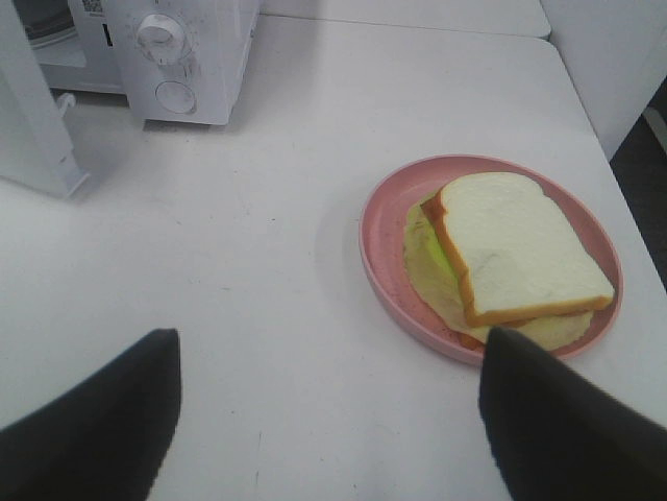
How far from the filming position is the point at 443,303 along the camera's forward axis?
391mm

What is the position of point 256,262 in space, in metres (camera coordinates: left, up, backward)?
(0.063, -0.027, -0.431)

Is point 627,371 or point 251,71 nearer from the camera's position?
point 627,371

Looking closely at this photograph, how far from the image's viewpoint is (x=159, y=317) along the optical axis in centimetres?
39.3

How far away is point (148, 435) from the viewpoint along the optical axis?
9.9cm

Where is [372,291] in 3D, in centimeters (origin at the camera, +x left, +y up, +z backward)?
(-3.2, -5.0, -42.2)

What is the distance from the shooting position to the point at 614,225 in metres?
0.488

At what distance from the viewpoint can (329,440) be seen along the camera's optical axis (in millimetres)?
344

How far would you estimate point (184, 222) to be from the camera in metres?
0.453

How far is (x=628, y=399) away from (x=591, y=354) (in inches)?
1.50

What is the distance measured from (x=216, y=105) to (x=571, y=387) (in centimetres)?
45.5

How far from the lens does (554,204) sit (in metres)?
0.428

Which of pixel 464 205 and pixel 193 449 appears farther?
pixel 464 205

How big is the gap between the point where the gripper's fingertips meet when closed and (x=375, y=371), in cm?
26.8

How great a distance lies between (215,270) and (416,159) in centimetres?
23.2

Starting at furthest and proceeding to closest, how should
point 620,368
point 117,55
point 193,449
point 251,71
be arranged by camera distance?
point 251,71, point 117,55, point 620,368, point 193,449

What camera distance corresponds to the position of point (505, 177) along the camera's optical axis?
1.455 ft

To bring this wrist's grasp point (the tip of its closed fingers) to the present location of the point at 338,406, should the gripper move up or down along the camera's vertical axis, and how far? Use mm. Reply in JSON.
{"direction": "down", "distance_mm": 90}

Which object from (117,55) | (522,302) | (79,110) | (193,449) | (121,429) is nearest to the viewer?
(121,429)

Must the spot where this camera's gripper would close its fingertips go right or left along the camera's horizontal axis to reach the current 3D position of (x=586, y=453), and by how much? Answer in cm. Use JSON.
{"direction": "right", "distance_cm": 3.8}

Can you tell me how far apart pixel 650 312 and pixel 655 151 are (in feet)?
4.791

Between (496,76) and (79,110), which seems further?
(496,76)

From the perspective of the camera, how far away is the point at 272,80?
0.592m

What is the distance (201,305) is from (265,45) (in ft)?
1.206

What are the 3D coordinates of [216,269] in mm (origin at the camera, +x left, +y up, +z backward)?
(95, -32, -424)

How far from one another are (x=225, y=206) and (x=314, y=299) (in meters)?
0.125

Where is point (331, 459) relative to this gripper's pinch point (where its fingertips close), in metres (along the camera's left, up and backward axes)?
(0.001, -0.116, -0.217)
